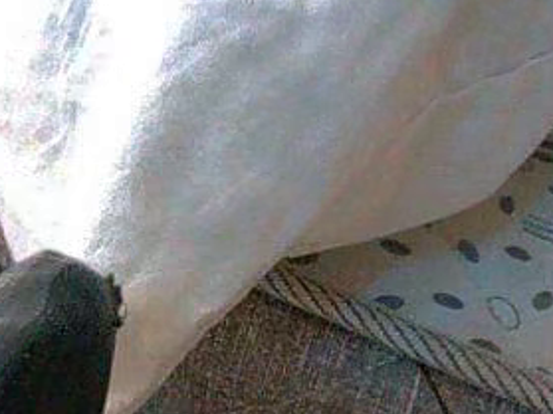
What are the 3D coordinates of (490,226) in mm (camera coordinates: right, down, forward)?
(64, 6, 238)

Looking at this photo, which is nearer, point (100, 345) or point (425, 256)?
point (100, 345)

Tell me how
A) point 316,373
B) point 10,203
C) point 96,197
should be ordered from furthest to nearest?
point 316,373 > point 10,203 > point 96,197

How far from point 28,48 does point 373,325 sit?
10.7 cm

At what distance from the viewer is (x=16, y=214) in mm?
158

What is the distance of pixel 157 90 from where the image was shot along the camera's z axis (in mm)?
118

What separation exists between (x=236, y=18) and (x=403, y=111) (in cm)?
3.3

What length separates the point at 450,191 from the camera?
7.16 inches

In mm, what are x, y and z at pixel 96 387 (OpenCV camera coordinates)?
(-20, 21, 91)

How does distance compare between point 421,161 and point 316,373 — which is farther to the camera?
point 316,373

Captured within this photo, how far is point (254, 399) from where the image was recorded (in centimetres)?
21.9

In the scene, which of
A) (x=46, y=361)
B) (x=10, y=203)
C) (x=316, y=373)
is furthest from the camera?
(x=316, y=373)

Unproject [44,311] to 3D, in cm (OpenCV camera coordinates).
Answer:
(-2.3, 1.0, 8.0)

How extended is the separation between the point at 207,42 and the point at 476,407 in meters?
0.13

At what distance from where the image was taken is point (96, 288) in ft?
0.31

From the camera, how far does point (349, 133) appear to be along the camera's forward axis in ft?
0.41

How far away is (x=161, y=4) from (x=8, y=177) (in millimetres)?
56

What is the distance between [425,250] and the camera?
226mm

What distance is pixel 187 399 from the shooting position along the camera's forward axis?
0.23 meters

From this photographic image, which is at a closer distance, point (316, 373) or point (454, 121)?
point (454, 121)

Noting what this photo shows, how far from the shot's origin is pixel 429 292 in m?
0.22

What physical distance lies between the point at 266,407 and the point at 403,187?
0.262 ft

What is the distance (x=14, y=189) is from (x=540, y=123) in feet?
0.35
